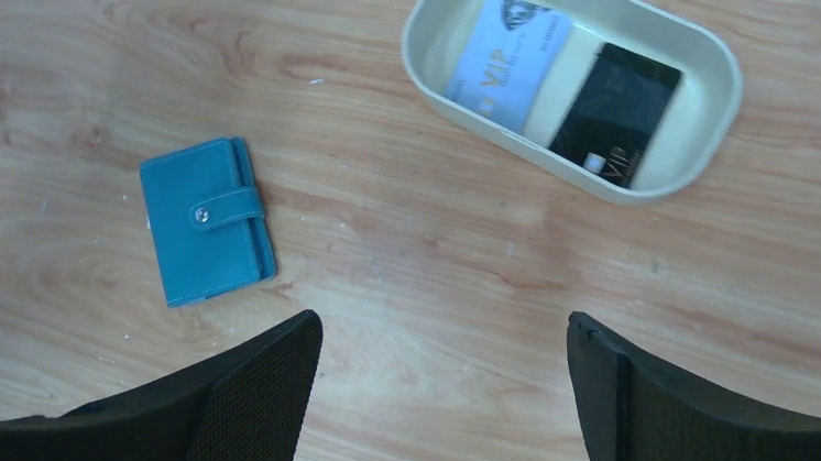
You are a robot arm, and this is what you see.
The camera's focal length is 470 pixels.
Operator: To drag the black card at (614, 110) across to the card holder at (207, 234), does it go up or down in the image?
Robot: Down
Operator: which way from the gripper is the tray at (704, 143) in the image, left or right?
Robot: Right
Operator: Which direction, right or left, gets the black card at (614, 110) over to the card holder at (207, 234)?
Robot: Left
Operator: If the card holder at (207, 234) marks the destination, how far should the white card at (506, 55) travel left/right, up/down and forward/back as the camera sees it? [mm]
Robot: 201 mm to the left, 116 mm down, 11 mm forward
